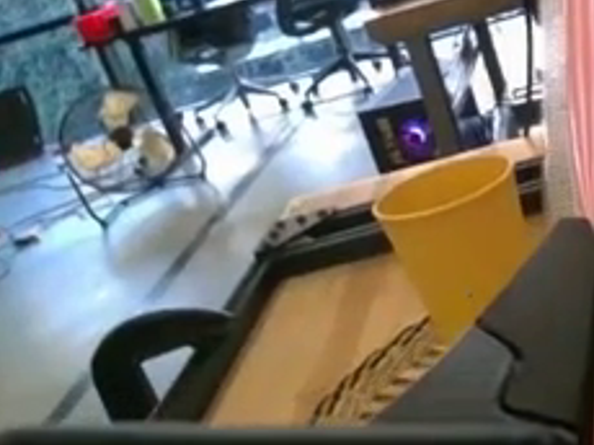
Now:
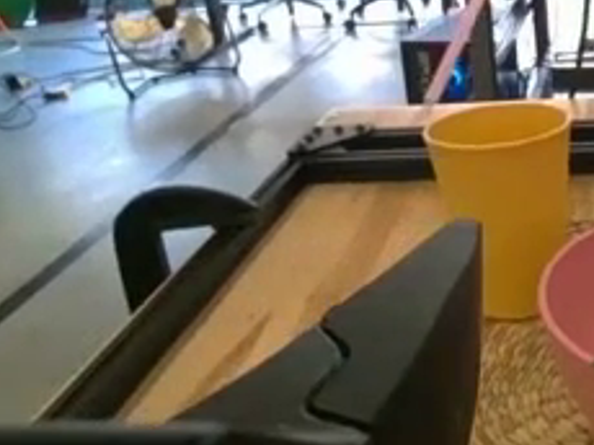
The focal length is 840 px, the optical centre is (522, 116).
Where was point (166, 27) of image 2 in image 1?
[124, 148]
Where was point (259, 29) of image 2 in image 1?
[218, 130]
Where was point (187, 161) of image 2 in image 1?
[173, 276]
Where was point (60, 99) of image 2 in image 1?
[32, 243]
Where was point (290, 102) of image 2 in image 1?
[265, 193]
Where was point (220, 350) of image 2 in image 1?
out of view
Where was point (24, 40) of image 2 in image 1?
out of view
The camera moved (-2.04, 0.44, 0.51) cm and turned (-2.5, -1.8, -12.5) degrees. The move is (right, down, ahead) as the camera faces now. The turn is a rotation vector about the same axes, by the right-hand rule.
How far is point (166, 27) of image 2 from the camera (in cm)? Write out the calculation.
Same point in image 1: (124, 148)
Lens distortion: small
With the camera's turn undone = (124, 148) rotated by (2.5, 1.8, 12.5) degrees = (162, 28)
Shift in x = 162 - 166 = -4 px, too small to triangulate
Depth by eye: about 436.3 cm
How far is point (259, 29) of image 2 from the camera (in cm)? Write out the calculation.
Same point in image 1: (218, 130)
Lens distortion: small
With the camera's turn undone = (218, 130) rotated by (2.5, 1.8, 12.5) degrees = (255, 31)
Shift in x = 255 - 259 = -4 px, too small to triangulate
Depth by eye: about 484.5 cm
